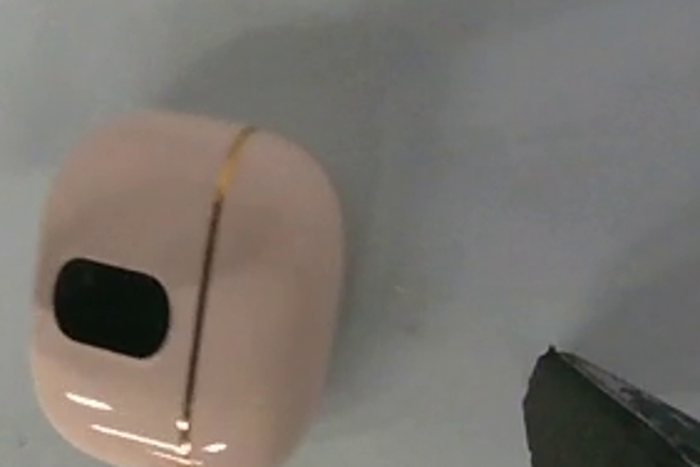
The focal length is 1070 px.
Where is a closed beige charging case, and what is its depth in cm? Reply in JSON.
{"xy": [184, 301], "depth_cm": 14.3}
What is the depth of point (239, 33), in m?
0.158
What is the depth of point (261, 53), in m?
0.158
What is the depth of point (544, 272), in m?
0.149
